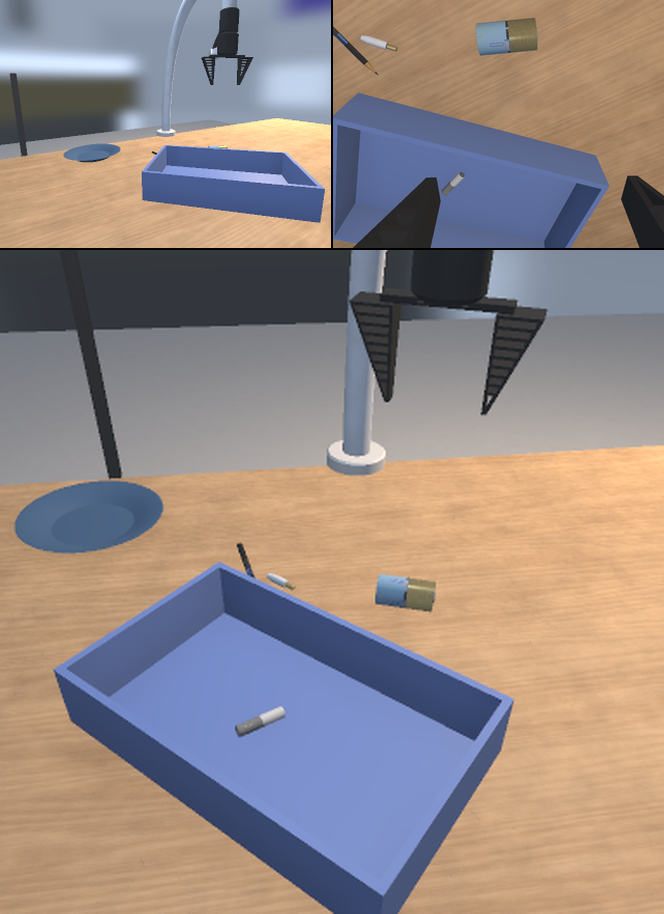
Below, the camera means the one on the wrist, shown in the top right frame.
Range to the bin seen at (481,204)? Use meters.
0.44m

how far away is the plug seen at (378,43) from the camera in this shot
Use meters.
0.32m

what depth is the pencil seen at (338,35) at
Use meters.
0.32m

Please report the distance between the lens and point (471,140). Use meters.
0.34m

